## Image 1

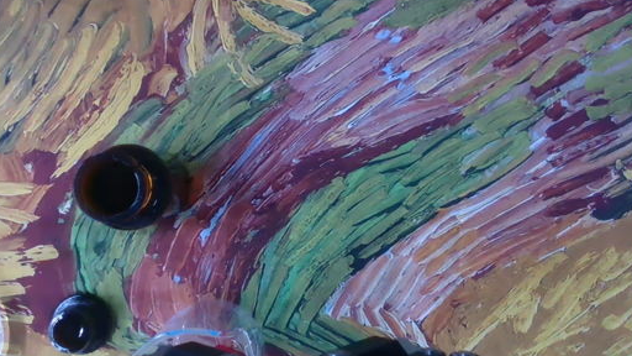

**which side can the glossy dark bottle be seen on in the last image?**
left

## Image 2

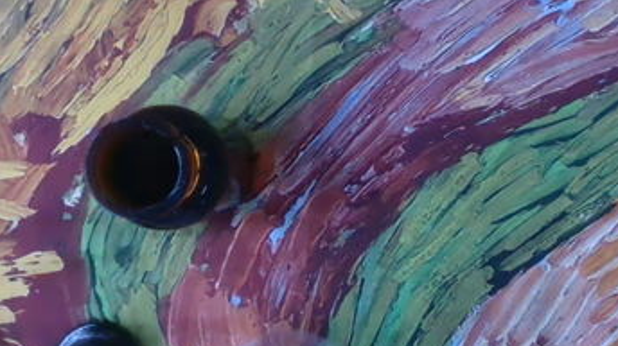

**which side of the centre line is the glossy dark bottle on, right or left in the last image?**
left

